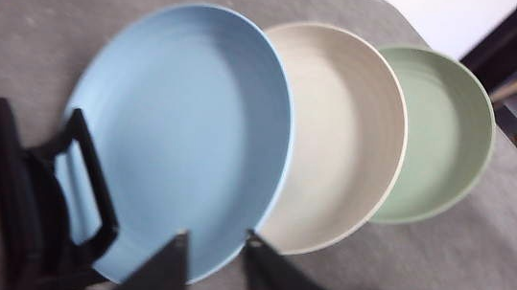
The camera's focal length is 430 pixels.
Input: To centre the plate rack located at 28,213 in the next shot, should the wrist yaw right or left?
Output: Left.
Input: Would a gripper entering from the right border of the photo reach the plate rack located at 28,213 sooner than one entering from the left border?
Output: No.
